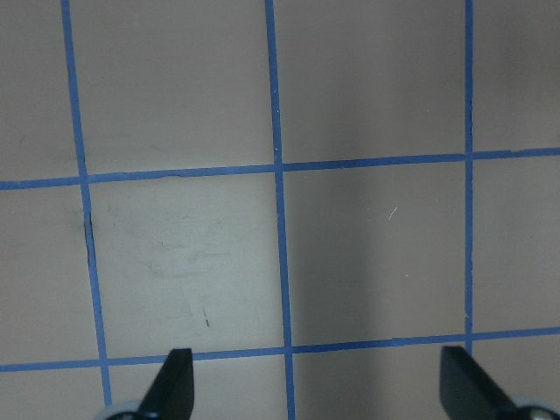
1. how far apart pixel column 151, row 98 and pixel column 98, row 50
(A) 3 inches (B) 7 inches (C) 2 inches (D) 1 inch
A
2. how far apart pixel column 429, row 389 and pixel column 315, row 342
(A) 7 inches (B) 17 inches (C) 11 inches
A
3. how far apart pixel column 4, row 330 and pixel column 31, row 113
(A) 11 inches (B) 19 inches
A
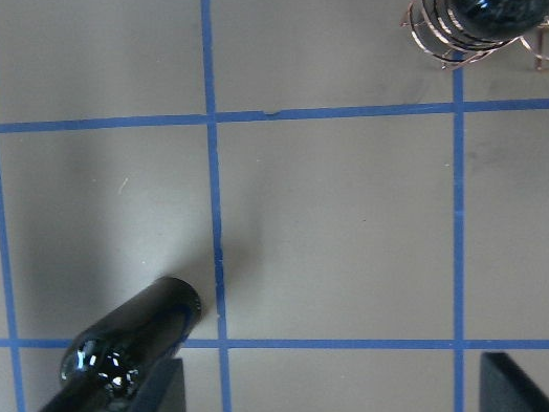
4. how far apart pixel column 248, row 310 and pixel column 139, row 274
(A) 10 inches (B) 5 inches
B
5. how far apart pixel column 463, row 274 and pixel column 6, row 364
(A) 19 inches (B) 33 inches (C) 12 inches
A
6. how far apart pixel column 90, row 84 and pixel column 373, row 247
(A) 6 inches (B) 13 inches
B
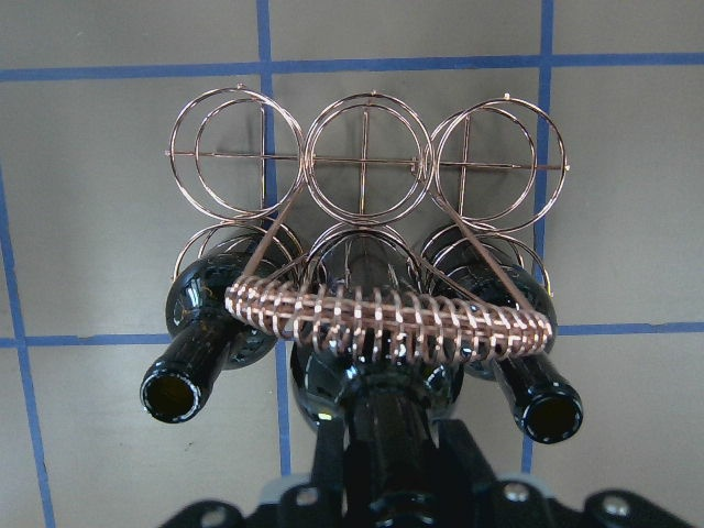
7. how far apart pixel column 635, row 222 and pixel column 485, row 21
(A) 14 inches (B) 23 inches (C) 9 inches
C
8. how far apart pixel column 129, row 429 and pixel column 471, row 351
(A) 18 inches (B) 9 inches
A
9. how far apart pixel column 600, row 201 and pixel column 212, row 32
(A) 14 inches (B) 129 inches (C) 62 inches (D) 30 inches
A
